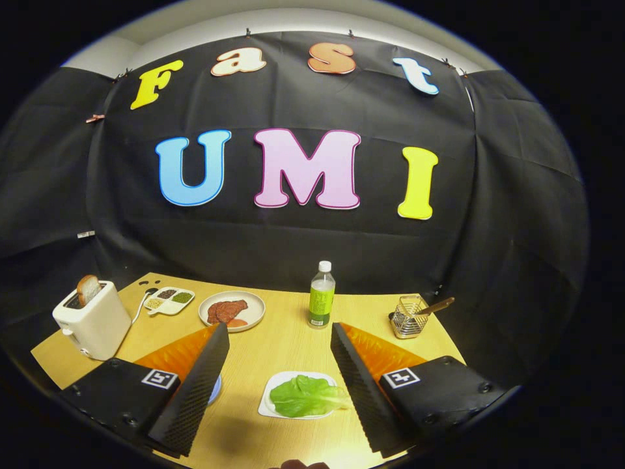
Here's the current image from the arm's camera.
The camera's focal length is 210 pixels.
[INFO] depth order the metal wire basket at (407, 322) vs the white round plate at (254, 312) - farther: The white round plate
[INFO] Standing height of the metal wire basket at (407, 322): 110 mm
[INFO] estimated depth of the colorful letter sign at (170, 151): 698 mm
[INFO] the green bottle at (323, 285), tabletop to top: 210 mm
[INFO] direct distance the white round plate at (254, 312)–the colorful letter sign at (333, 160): 616 mm
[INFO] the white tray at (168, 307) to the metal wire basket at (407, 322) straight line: 694 mm
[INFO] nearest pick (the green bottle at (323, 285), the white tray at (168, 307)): The green bottle
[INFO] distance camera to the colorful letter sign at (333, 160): 657 mm
